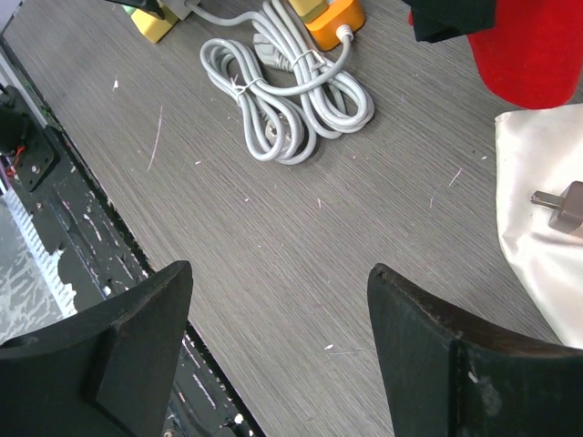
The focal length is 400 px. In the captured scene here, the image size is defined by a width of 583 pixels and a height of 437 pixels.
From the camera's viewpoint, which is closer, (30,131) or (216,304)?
(216,304)

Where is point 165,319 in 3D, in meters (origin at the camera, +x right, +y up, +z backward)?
(-0.038, -0.031, -0.118)

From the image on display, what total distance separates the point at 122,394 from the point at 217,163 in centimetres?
34.2

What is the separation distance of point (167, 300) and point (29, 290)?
1.616 feet

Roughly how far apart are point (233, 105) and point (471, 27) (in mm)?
307

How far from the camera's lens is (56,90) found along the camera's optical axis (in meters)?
0.56

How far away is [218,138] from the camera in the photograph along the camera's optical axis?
0.42 metres

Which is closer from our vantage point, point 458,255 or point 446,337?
point 446,337

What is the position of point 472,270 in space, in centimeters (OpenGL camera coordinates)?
(13.4, -3.9, -29.3)

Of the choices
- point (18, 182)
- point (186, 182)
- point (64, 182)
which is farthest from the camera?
point (18, 182)

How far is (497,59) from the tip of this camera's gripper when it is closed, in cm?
14.2

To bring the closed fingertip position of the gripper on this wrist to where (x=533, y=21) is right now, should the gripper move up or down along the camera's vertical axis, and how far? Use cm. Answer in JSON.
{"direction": "up", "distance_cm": 9.9}

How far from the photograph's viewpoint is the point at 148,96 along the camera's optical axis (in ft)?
1.56

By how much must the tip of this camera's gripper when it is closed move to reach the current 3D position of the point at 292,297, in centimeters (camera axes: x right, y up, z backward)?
(0.7, -5.0, -20.1)

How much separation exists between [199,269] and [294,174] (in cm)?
13.6

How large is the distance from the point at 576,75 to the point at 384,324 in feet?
0.52

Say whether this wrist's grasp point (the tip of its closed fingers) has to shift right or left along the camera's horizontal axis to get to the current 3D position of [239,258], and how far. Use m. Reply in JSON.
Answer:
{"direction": "left", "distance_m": 0.045}

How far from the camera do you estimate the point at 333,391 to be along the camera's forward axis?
0.32m

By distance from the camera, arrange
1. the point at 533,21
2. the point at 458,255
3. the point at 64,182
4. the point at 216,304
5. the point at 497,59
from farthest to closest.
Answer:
1. the point at 64,182
2. the point at 216,304
3. the point at 458,255
4. the point at 497,59
5. the point at 533,21

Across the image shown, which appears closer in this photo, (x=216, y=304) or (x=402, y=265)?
(x=402, y=265)

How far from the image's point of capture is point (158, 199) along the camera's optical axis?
439 mm

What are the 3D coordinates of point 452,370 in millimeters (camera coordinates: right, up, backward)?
(31, -29, -75)

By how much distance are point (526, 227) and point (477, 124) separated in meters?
0.09

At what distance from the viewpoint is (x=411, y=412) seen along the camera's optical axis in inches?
3.89

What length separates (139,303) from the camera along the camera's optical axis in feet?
0.33

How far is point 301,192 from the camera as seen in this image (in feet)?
1.19

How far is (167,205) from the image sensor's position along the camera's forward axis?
1.418 ft
